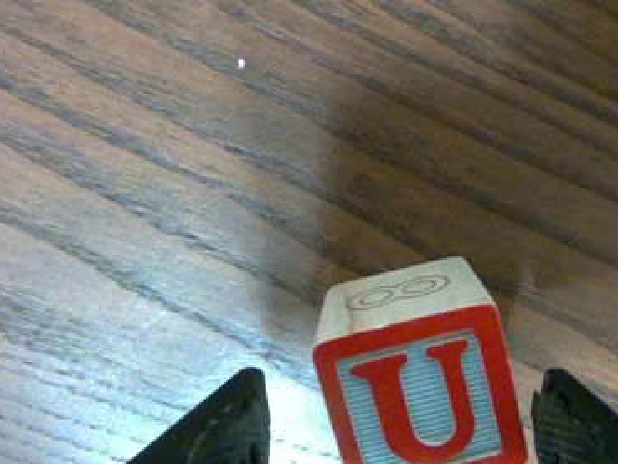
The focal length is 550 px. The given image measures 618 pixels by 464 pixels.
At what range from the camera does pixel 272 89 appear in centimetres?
10.9

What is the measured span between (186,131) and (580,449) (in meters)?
0.089

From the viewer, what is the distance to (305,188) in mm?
112

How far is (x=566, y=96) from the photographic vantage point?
4.03 inches

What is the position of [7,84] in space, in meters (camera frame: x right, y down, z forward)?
(-0.058, -0.029, 0.115)

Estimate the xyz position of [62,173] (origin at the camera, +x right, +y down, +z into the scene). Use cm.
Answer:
(-4.8, -1.2, 11.7)

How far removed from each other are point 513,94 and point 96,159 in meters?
0.085

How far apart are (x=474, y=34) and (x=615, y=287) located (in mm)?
61

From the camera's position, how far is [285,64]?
0.354 ft

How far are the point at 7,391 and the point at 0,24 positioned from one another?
2.97 inches

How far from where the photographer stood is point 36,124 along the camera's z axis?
0.116 metres

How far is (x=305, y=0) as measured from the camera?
0.105 metres

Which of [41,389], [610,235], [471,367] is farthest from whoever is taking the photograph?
[41,389]

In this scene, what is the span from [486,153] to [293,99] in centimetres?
4.0

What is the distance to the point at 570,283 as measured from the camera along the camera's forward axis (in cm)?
11.0

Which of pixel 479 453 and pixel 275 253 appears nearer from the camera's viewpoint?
pixel 479 453

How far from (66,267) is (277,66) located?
0.197 ft

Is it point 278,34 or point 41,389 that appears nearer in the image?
point 278,34

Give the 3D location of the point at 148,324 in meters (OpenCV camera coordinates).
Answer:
(-0.033, 0.019, 0.122)

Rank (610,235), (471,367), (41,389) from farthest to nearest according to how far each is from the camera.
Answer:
(41,389)
(610,235)
(471,367)

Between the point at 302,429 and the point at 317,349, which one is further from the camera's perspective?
the point at 302,429

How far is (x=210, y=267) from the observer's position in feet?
0.387

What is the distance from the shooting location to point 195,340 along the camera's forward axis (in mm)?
122
